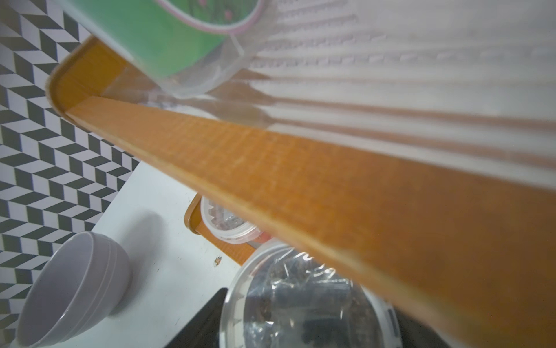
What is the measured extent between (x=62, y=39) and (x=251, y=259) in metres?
0.53

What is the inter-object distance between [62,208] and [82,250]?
7.93 inches

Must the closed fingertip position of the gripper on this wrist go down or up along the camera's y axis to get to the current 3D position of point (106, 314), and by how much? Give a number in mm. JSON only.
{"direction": "down", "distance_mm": 101}

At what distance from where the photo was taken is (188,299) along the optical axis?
0.717 feet

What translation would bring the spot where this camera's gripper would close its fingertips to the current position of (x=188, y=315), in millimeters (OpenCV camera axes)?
(-111, 85, 115)

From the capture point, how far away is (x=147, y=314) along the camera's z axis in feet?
0.76

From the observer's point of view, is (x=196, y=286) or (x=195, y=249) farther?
(x=195, y=249)

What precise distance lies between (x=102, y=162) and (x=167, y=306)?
0.37 meters

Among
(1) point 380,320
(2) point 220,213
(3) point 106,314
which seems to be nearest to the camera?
(1) point 380,320

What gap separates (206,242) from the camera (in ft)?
0.80

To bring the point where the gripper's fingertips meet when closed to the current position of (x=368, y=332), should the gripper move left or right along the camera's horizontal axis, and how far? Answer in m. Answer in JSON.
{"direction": "right", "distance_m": 0.028}

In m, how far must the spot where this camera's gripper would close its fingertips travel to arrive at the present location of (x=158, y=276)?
0.24

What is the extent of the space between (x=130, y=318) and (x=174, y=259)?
0.08 m

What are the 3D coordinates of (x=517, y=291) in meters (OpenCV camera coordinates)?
(0.034, 0.015, 0.029)

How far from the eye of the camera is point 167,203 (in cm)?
30.7

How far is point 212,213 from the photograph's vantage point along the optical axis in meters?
0.14

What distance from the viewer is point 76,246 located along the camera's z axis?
10.83 inches

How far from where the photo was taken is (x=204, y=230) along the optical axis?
223mm

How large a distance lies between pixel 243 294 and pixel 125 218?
361 mm

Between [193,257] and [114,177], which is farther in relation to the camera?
[114,177]

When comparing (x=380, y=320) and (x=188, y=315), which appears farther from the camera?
(x=188, y=315)

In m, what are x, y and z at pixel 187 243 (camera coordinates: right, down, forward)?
(-0.133, 0.076, 0.254)

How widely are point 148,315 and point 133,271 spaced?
70mm

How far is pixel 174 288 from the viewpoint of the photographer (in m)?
0.23

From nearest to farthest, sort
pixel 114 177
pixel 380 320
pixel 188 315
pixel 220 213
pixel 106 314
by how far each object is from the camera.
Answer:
1. pixel 380 320
2. pixel 220 213
3. pixel 188 315
4. pixel 106 314
5. pixel 114 177

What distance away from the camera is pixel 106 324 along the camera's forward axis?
24.8 centimetres

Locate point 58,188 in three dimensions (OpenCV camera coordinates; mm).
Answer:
(-453, 14, 380)
